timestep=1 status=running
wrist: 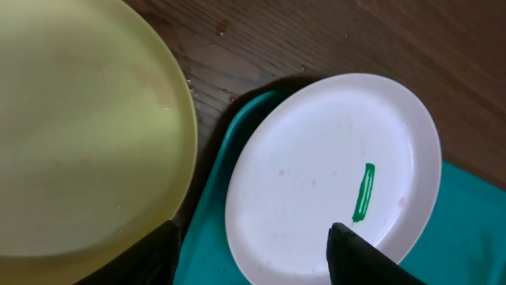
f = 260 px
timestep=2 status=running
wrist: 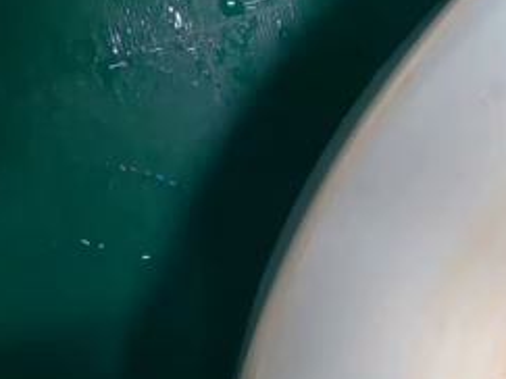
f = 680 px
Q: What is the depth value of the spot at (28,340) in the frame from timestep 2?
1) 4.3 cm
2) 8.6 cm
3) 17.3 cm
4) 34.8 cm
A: 2)
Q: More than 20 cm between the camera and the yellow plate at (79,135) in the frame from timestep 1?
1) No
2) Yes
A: 1)
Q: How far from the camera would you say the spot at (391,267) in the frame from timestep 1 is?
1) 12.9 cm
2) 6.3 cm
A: 2)
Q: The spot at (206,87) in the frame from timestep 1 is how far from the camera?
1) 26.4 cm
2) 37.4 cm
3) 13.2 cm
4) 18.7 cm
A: 4)
